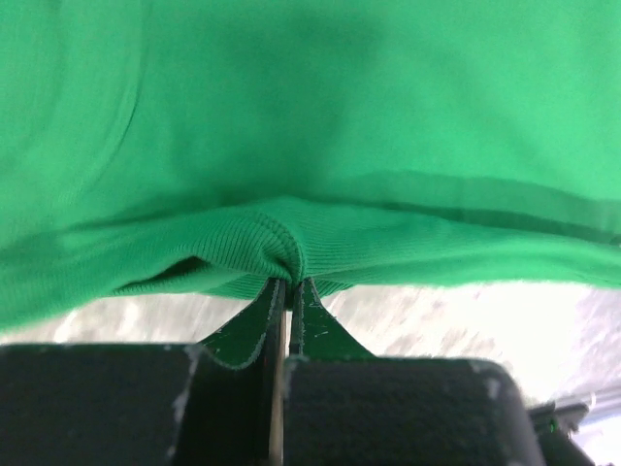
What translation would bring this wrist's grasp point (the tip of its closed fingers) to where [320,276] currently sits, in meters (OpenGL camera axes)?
(0.011, -0.001, -0.026)

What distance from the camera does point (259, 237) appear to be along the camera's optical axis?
0.500ft

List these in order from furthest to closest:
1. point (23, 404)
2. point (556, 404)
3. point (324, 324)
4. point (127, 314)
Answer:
point (556, 404) > point (127, 314) > point (324, 324) > point (23, 404)

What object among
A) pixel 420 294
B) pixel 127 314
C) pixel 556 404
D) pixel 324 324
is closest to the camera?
pixel 324 324

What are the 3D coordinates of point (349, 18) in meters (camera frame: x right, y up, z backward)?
(0.017, 0.090, -0.156)

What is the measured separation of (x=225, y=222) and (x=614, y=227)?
31.9 cm

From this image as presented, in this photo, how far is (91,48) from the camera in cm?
12.8

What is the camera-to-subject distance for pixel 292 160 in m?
0.178

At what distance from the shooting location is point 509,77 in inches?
7.79

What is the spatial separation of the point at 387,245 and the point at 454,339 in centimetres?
17.4

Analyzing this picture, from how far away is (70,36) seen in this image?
124 mm

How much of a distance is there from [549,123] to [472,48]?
82 mm

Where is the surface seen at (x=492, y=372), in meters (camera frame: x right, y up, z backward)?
(0.016, -0.012, -0.033)

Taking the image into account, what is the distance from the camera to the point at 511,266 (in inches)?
9.97

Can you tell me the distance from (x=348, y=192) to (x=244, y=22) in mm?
92

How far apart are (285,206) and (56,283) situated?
100mm

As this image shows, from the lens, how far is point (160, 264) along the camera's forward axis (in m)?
0.156

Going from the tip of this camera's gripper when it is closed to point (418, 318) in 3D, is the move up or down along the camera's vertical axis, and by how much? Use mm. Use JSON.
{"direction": "down", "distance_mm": 44}

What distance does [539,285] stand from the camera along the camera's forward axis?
12.75 inches

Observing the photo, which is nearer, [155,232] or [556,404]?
[155,232]

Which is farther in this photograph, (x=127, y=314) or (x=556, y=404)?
(x=556, y=404)

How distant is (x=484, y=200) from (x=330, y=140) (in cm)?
11.7

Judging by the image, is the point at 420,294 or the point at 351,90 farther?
the point at 420,294

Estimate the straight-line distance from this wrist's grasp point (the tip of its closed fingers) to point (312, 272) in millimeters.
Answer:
16

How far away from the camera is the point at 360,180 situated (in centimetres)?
19.6

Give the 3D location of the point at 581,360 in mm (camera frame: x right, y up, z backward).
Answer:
(328, -151, -452)

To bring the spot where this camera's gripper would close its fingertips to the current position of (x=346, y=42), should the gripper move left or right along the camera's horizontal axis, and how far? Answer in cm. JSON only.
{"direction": "right", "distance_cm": 2.2}
